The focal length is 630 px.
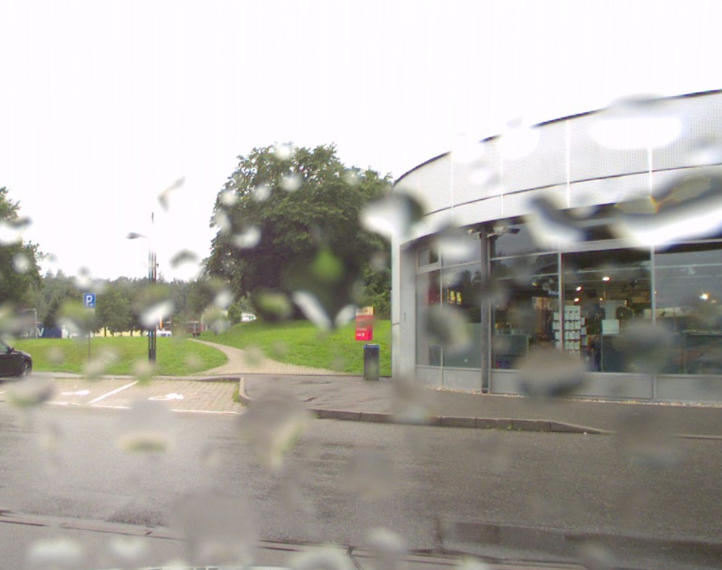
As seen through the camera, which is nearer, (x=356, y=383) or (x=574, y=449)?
(x=574, y=449)

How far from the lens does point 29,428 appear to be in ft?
30.8

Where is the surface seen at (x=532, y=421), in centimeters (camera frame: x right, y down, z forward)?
(242, 205, 1045)

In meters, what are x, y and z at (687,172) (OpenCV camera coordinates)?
(5.40, -1.89, 13.22)

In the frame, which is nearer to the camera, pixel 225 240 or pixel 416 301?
pixel 416 301

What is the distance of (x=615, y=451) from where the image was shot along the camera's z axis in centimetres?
888

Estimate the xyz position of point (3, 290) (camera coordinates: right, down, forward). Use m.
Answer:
(-33.39, 0.30, 53.55)

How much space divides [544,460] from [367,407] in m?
4.10

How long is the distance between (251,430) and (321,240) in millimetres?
36118

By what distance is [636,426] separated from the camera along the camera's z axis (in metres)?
10.8

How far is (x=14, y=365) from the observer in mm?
19811

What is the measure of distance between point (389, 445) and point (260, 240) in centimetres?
3860

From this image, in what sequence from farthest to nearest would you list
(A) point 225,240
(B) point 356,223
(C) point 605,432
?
(B) point 356,223 > (A) point 225,240 > (C) point 605,432

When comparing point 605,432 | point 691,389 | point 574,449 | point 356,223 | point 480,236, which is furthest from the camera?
point 356,223

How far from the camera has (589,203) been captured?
13.7m

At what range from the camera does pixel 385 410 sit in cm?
1117

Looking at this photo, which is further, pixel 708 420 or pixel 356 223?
pixel 356 223

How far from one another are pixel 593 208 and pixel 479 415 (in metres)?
5.44

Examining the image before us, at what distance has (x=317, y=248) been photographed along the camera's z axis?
47128mm

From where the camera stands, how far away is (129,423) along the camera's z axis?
10267mm

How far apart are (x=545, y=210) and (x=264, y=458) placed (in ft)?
28.4

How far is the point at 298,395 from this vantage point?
13652 mm

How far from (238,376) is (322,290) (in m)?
25.6
